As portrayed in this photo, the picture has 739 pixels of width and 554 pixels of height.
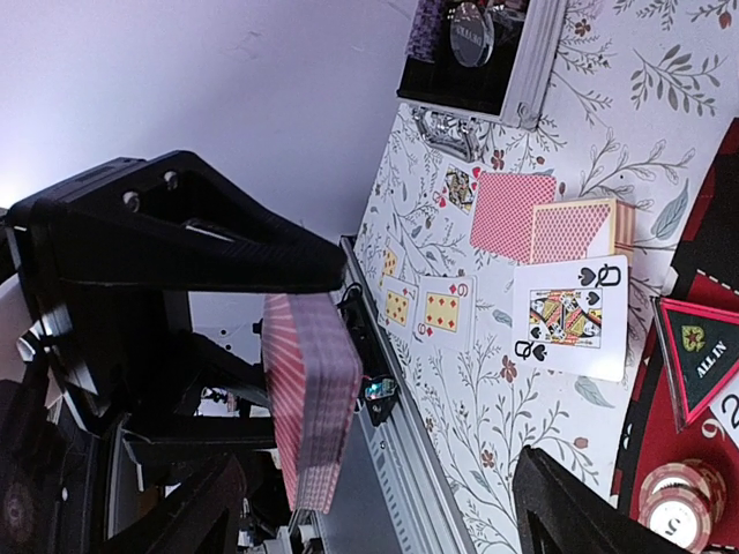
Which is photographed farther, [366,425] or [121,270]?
[366,425]

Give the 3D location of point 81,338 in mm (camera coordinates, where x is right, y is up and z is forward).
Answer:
(-88, -19, 96)

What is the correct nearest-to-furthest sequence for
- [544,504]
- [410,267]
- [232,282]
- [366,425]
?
[544,504], [232,282], [410,267], [366,425]

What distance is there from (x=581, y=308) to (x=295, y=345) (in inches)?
6.57

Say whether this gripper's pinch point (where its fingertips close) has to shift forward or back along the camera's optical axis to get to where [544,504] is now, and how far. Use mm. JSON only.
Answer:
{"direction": "back", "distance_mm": 20}

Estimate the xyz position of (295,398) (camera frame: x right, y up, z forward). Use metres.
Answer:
(-0.018, -0.029, 0.089)

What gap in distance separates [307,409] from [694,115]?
21.7 cm

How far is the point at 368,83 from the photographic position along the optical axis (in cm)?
51.7

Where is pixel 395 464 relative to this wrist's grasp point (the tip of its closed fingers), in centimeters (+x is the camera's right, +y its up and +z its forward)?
(2.6, -16.3, 32.0)

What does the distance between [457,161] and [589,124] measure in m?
0.153

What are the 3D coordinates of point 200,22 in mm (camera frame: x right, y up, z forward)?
(-219, 322, 399)

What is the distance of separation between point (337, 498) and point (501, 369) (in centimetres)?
47.1

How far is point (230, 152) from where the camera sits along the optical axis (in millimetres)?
531

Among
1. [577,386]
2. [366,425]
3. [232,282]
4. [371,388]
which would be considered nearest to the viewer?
[232,282]

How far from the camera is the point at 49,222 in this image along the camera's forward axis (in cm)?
7.7

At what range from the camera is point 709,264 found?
0.137 m

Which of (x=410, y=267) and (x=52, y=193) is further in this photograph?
(x=410, y=267)

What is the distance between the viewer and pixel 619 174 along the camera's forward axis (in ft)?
0.624

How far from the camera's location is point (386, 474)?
1.431 feet

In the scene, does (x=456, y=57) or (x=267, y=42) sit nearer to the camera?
(x=456, y=57)

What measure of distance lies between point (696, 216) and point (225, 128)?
0.542 metres

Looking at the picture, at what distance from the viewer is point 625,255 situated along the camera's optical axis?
0.167m

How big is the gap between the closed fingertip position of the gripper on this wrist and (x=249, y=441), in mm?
59

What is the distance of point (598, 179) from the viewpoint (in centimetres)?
20.5

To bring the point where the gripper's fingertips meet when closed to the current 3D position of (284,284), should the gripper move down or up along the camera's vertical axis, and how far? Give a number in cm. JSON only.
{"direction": "up", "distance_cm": 5.0}

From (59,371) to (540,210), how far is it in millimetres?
258

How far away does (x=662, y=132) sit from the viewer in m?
0.161
